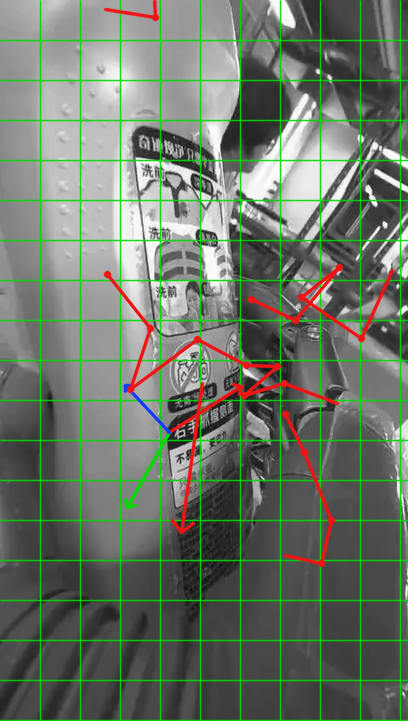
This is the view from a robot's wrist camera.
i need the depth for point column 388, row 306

109 cm.

